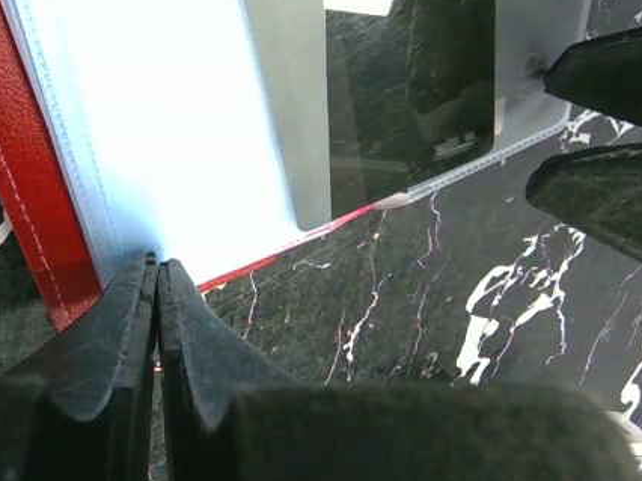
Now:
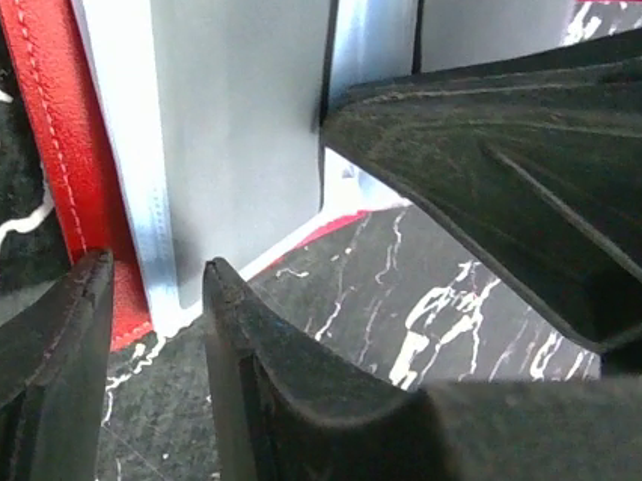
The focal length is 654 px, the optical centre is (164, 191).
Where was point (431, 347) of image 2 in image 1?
[504, 330]
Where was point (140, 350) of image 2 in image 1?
hidden
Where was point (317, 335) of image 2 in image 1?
[355, 327]
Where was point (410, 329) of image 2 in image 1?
[473, 313]
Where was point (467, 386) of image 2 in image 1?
on the gripper
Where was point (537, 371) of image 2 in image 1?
out of view
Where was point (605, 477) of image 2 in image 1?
on the gripper
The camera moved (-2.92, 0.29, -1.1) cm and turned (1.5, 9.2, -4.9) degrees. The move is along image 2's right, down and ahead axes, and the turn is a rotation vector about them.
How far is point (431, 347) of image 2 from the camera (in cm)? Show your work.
Match in image 1: (504, 330)
Lens distortion: small
Corrected for the turn = (504, 330) rotated by (-1.5, -9.2, 4.9) degrees = (369, 361)
Parallax in x = 369 - 431 = -62 px
Pixels from centre = 369 - 164 = 205 px
Depth = (focal length * move right - pixels from centre * move ahead) / parallax = (654 * (-2.92) - 205 * (-1.1)) / (-62) = (-1909.68 - (-225.5)) / (-62) = -1684.18 / (-62) = 27.2 cm
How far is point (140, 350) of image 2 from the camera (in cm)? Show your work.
Match in image 1: hidden, so can't triangulate
Depth by eye ~ 17.9 cm
